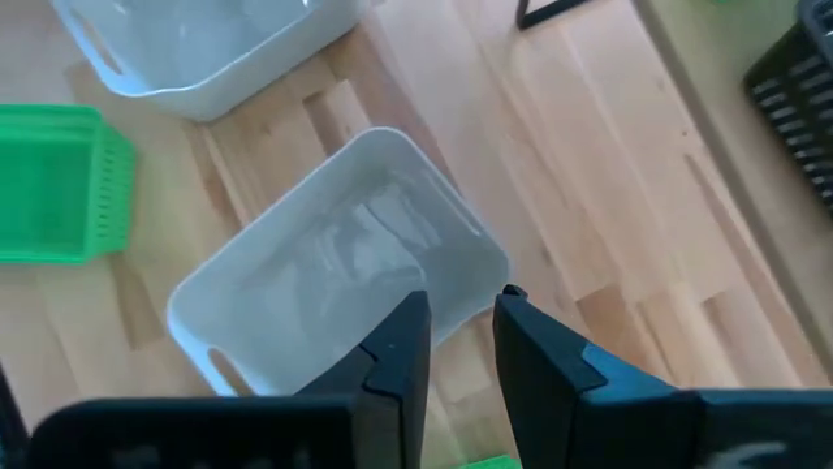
Input: Does the claw lie to the left of the black basket at x=788, y=82 here?
Output: Yes
Input: If the robot picked up the black basket at x=788, y=82, would it need to carry it left or right to reach the green basket at x=68, y=158?
Output: Left
Input: If the black basket at x=788, y=82 stays put, does the green basket at x=68, y=158 need a nudge closer to the camera or farther from the camera to meet it?
Output: Closer
